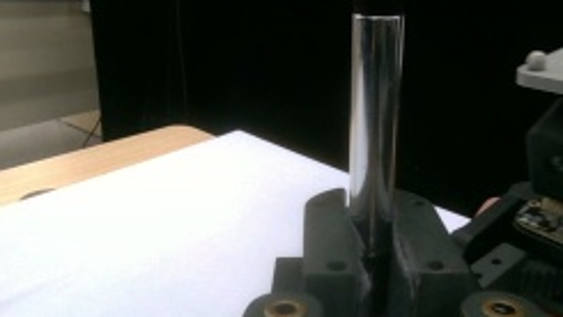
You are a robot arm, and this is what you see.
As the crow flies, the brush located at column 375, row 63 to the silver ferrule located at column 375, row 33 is 0.5 centimetres.
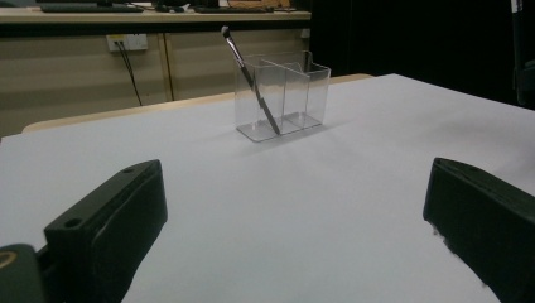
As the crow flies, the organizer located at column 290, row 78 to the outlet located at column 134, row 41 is 121.5 centimetres.
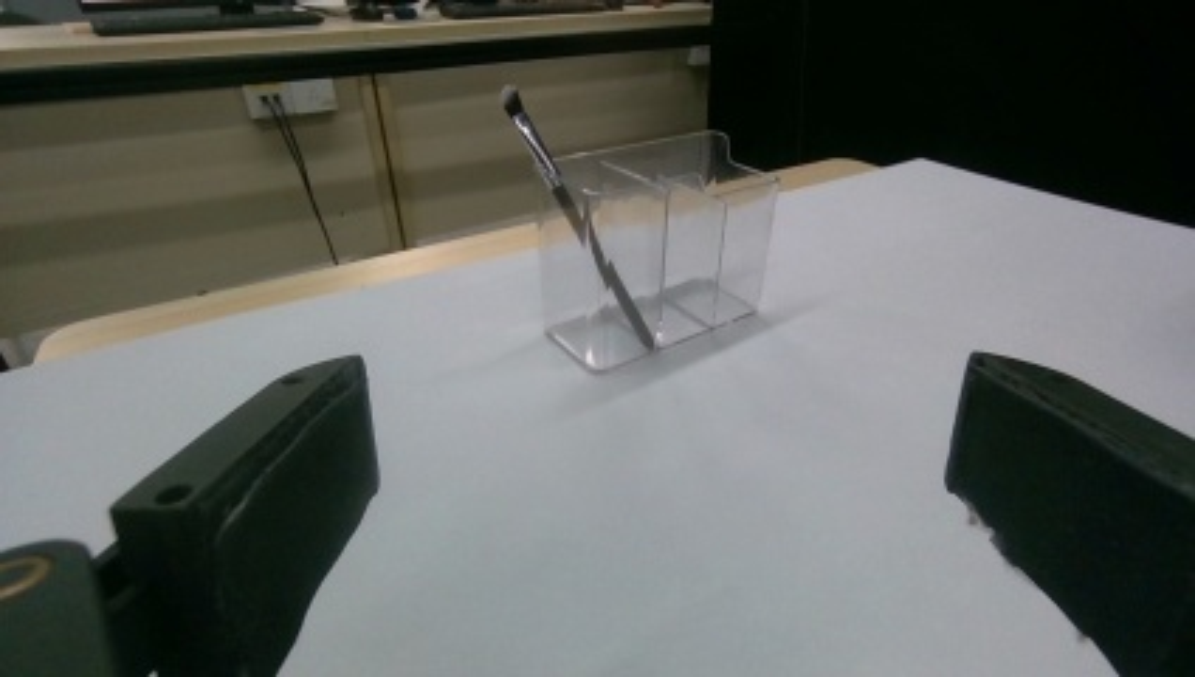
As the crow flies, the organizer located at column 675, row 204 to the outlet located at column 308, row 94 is 121.8 centimetres.
